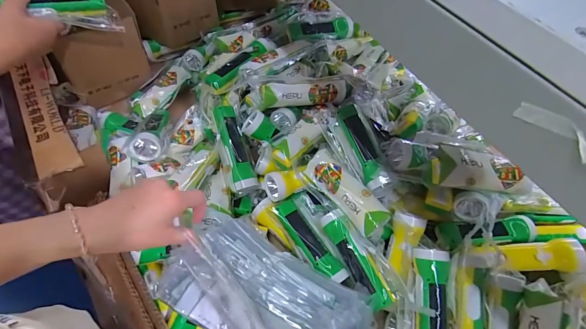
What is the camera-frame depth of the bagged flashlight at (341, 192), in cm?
52.7
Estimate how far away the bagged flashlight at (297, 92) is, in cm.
61.0
